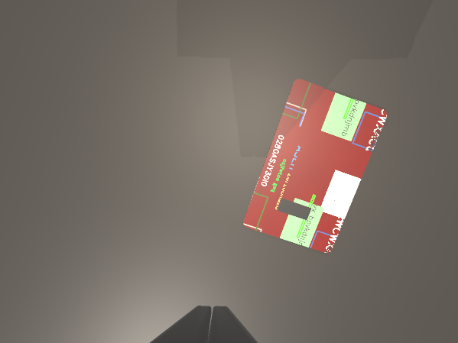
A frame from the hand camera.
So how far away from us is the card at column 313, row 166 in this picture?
approx. 20.2 cm
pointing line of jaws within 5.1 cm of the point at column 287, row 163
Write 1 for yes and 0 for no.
0
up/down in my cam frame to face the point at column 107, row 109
up
